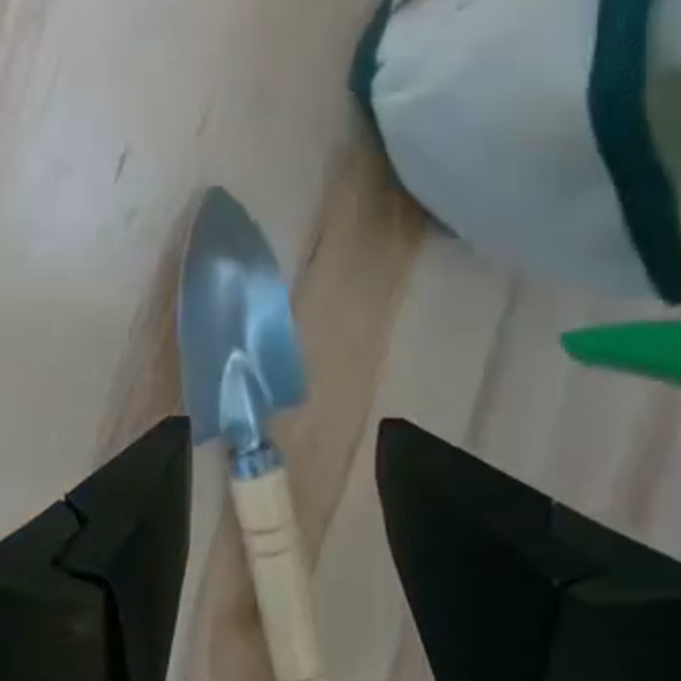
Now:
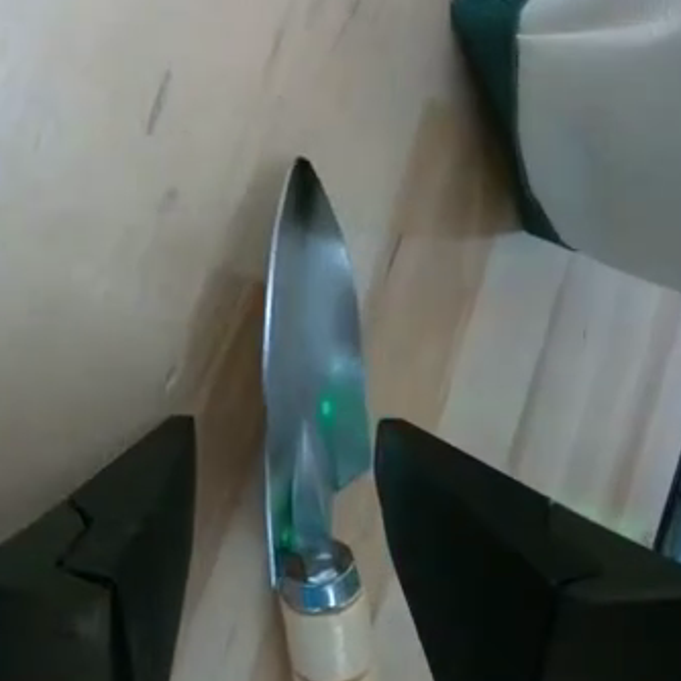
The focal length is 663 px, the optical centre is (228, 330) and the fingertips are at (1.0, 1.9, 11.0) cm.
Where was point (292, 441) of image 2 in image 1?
[218, 366]
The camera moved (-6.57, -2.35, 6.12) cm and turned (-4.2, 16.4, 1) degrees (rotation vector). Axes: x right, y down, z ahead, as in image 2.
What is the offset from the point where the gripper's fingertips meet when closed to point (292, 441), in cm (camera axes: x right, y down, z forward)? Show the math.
Match in image 1: (218, 366)
Lens distortion: small
Corrected for the turn = (218, 366) rotated by (4.2, -16.4, -1) degrees = (22, 319)
Parallax in x = 22 − 292 = -270 px
Pixels from centre = 22 − 228 = -206 px
Depth = (focal length × move right − pixels from centre × move ahead) / parallax = (663 × (-6.57) − (-206) × 6.12) / (-270) = (-4355.91 − (-1260.72)) / (-270) = -3095.19 / (-270) = 11.5 cm
Right of the camera = (x − centre x) × depth / focal length = (292 − 228) × 11.5 / 663 = 1.1 cm
Down from the camera = (y − centre y) × depth / focal length = (441 − 330) × 11.5 / 663 = 1.9 cm
From the fingertips = (right, down, depth) − fingertips = (1.1, 1.9, 11.5) − (1.0, 1.9, 11.0) = (0.1, 0.0, 0.5) cm
Between the fingers? maybe
